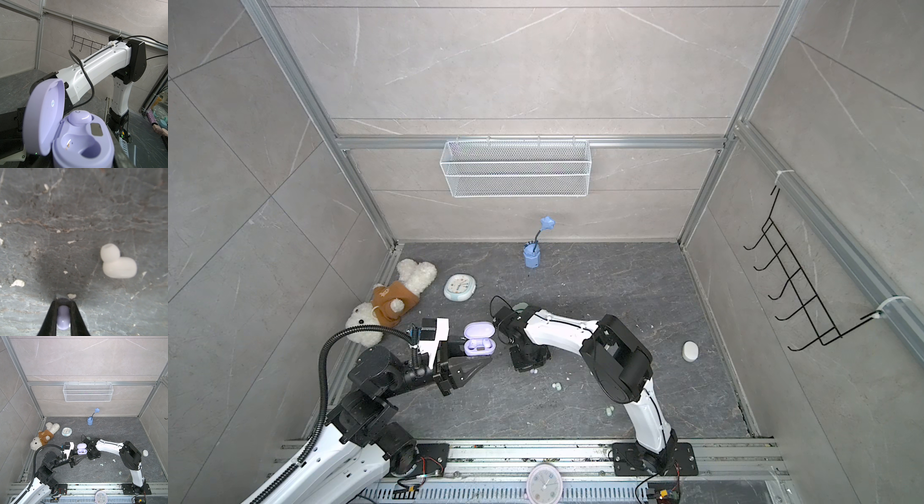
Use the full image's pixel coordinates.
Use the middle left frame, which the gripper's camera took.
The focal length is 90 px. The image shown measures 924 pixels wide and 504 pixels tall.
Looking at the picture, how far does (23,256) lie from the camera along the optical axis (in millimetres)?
67

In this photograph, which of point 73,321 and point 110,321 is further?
point 110,321

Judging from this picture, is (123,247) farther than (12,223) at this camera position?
Yes

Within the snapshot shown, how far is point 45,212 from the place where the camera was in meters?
0.058

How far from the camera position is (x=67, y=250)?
71 millimetres

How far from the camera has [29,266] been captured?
2.79 inches

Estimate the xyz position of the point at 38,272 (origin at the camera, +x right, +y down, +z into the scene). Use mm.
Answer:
(-39, 16, 75)

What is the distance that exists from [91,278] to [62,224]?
0.163 feet

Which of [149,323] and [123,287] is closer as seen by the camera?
[123,287]

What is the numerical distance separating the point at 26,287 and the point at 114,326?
0.109 metres

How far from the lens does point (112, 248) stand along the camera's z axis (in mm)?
68

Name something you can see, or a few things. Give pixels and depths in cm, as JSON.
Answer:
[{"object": "white earbud", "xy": [118, 262], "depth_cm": 6.8}, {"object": "lavender earbud", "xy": [63, 320], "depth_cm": 8.4}]

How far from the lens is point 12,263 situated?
67mm

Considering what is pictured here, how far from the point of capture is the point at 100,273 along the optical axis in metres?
0.085

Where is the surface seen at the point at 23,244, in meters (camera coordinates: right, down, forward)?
(-0.045, -0.005, 0.063)

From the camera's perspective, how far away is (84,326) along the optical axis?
0.210 feet

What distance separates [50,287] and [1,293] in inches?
1.94

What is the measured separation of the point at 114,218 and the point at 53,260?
0.170 feet
